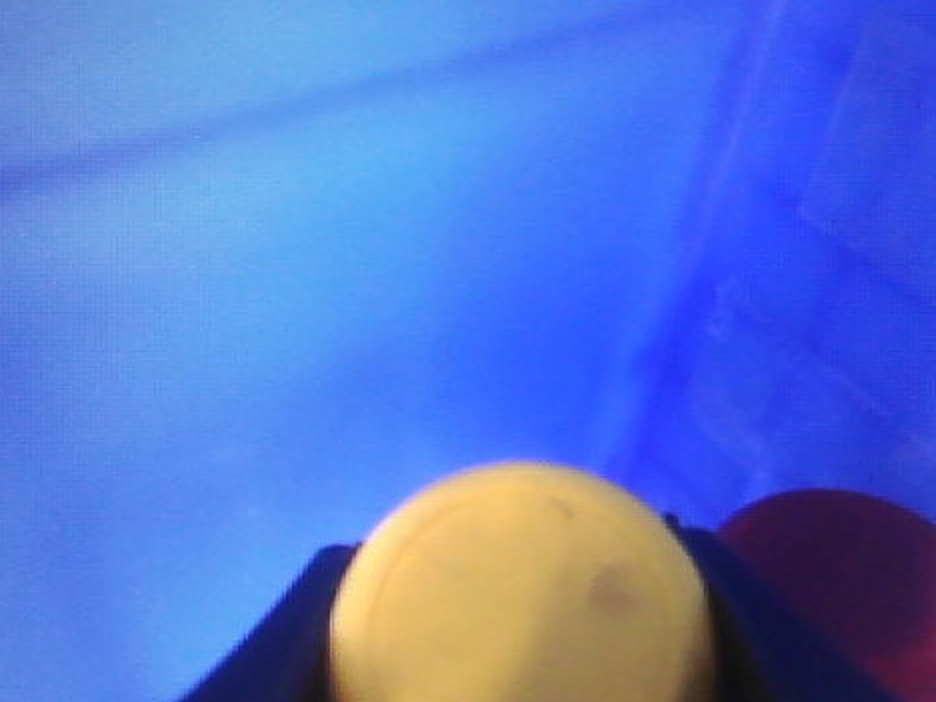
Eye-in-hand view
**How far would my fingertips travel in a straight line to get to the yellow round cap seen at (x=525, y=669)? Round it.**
approx. 3 centimeters

